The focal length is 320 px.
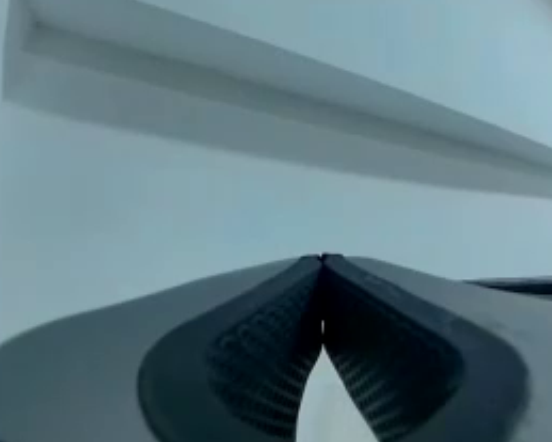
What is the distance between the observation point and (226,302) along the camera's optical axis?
8.6cm

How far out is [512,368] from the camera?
5.2 cm

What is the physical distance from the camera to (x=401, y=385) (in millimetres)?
80

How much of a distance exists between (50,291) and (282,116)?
50.6cm

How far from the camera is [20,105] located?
1.414ft

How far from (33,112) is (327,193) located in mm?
556

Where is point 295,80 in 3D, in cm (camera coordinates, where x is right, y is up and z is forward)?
(3.3, 26.3, 56.7)

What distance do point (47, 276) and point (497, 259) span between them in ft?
3.72

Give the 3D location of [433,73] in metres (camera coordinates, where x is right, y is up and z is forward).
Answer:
(0.355, 0.312, 0.611)

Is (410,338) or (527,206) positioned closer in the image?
(410,338)

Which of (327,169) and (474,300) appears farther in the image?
(327,169)

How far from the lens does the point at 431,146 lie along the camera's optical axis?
2.672 feet

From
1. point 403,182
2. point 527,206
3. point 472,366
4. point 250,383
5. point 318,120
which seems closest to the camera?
point 472,366

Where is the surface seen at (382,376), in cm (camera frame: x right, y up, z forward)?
(2.7, -4.4, 8.8)

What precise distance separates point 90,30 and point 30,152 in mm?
220

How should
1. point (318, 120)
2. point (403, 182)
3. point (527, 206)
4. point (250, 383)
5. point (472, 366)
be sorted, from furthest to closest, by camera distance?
point (527, 206) → point (403, 182) → point (318, 120) → point (250, 383) → point (472, 366)

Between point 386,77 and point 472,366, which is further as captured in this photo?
point 386,77

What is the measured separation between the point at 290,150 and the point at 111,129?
333mm

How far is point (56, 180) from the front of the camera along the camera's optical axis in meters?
0.47

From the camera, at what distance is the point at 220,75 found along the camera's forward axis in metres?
0.57

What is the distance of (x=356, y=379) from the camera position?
0.10 m

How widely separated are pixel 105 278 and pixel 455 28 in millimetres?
967

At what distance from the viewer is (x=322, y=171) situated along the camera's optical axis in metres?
0.67
